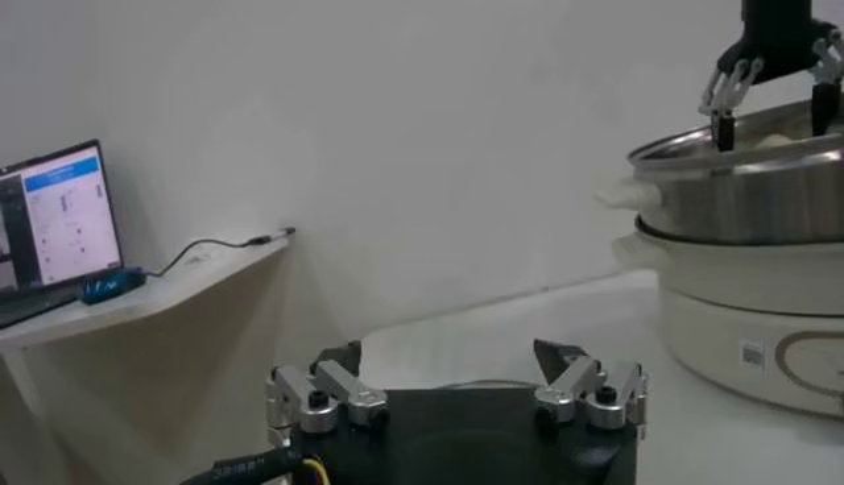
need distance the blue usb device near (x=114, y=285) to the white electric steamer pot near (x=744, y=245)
70.8 cm.
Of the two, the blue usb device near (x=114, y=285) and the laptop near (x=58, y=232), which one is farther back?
The laptop.
